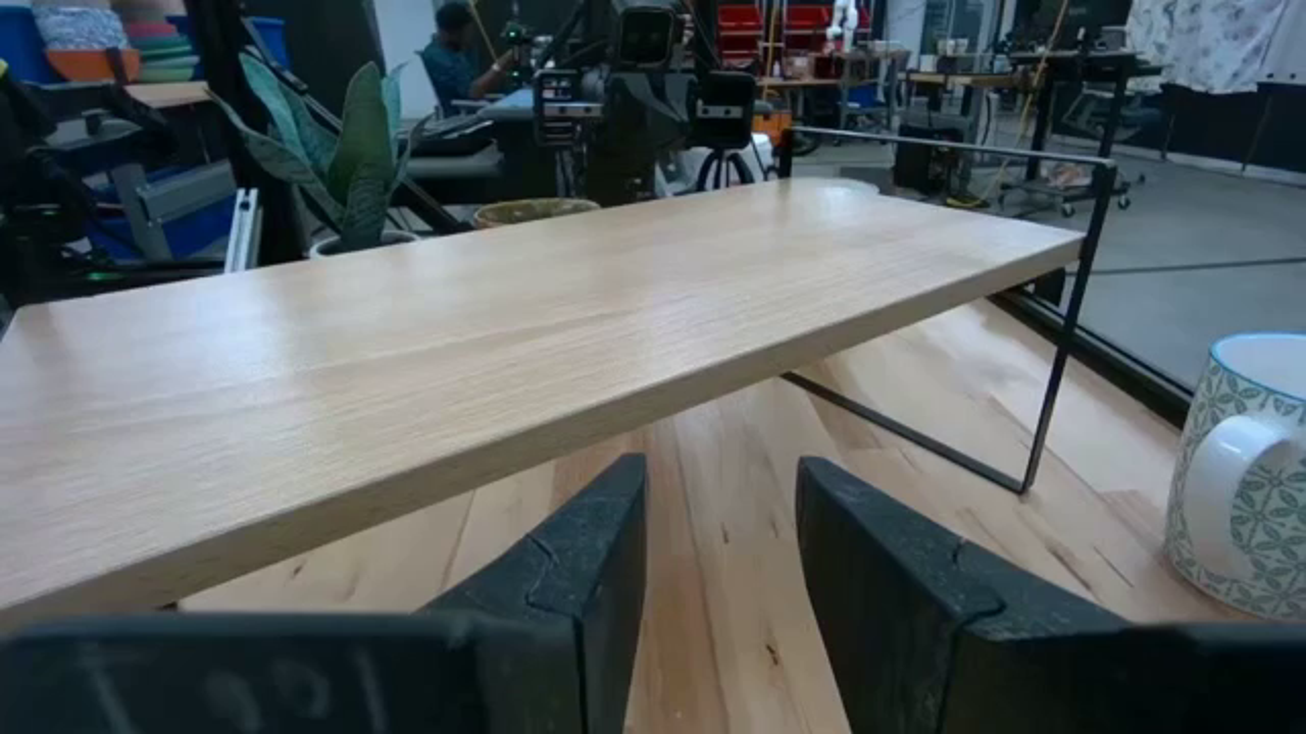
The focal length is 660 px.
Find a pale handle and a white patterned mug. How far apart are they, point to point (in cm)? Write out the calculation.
Pale handle: at (1239, 441), depth ≈ 28.0 cm
White patterned mug: at (1235, 516), depth ≈ 28.6 cm
Difference in the image plane ≈ 3.4 cm
Depth difference = 28.6 − 28.0 = 0.6 cm
Total distance = √(difference in the image plane² + depth difference²) = √(3.4² + 0.6²) = 3.5 cm
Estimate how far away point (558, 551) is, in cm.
7.2
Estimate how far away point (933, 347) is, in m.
0.563
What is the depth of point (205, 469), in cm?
16.1
